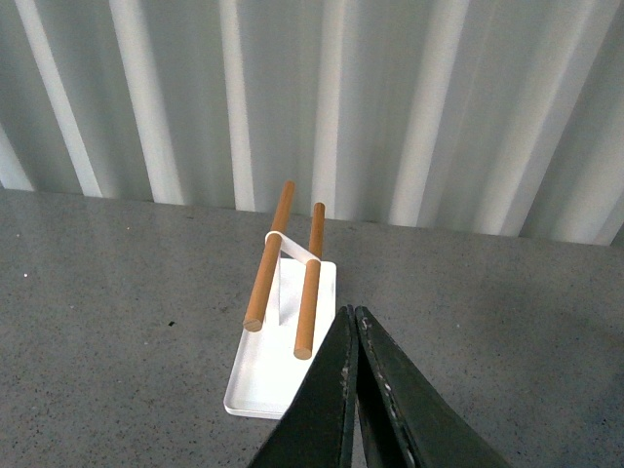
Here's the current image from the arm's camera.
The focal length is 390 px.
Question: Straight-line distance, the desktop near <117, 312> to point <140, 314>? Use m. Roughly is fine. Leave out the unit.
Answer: 0.03

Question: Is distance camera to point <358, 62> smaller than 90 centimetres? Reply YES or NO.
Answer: YES

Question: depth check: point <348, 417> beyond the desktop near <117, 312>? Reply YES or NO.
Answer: NO

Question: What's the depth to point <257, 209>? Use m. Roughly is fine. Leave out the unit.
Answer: 0.71

